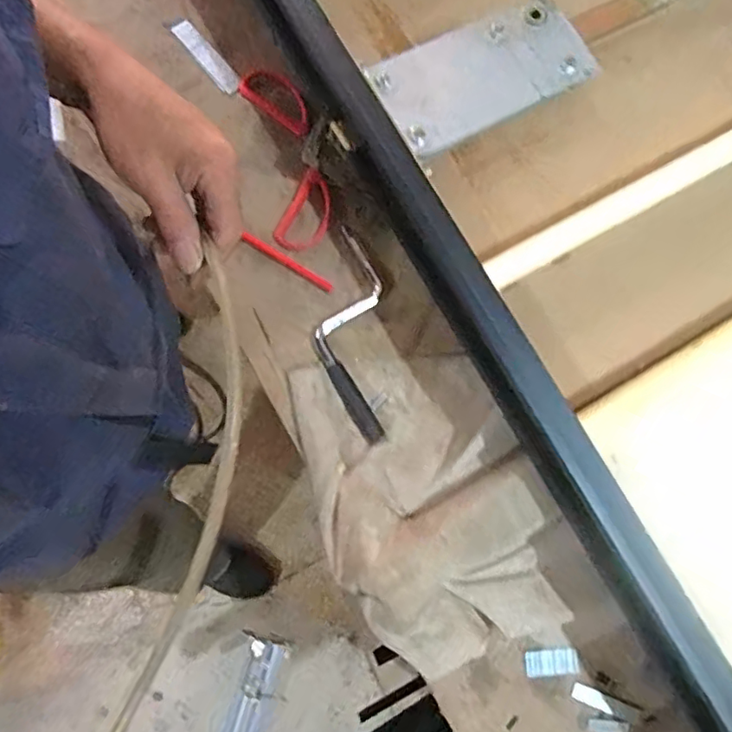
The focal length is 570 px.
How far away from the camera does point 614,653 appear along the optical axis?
1.911ft

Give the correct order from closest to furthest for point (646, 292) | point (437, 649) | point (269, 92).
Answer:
point (437, 649) → point (646, 292) → point (269, 92)

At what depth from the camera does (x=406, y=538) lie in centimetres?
52.6

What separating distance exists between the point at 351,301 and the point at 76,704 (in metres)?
1.238

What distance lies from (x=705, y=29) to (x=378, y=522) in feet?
2.060

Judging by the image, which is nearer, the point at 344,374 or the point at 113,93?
the point at 113,93

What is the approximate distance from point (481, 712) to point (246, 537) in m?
0.919

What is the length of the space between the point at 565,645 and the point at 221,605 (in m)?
0.974

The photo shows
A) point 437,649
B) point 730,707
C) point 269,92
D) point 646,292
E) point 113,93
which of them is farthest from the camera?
point 269,92

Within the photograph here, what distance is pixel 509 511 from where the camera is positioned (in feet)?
1.732

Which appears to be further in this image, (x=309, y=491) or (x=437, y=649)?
(x=309, y=491)

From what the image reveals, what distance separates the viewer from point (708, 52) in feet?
2.067

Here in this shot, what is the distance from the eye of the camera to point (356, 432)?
0.586 meters

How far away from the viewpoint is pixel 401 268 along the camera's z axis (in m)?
0.645

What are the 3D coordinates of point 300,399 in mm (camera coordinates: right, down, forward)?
(-67, 34, 583)

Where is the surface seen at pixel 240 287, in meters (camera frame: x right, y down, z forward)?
(-0.133, -0.083, 0.605)

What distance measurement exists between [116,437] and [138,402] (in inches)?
1.28

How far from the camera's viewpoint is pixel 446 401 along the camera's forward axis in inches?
24.05

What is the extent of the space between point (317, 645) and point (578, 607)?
3.076 feet

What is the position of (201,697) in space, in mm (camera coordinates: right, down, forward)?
(-370, 743, 1289)

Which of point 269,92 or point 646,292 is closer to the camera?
point 646,292

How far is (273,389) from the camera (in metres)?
0.592

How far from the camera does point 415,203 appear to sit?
0.508 m
